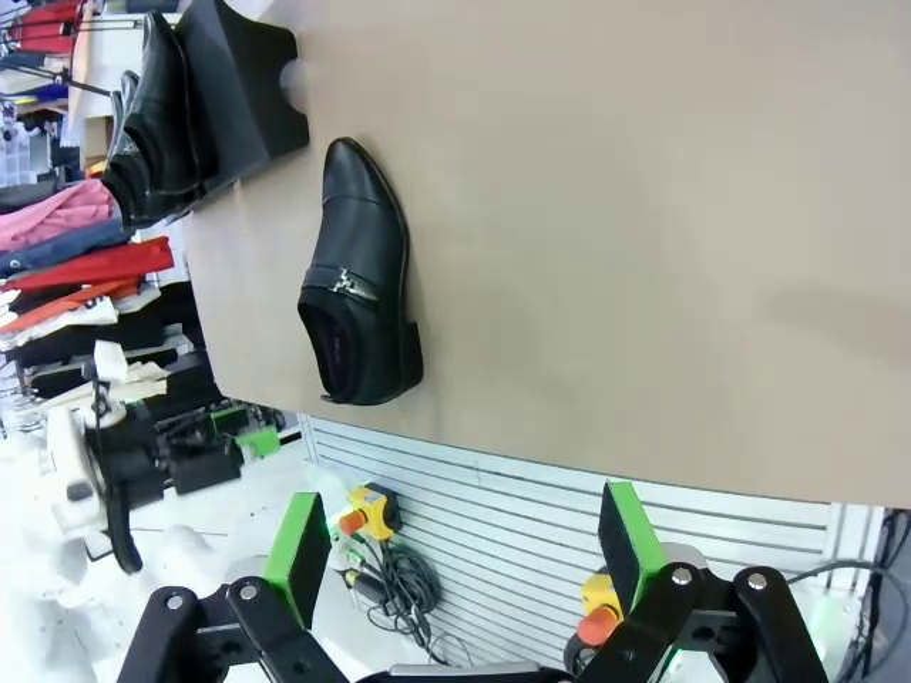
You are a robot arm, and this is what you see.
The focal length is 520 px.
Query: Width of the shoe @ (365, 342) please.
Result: approximately 99 millimeters
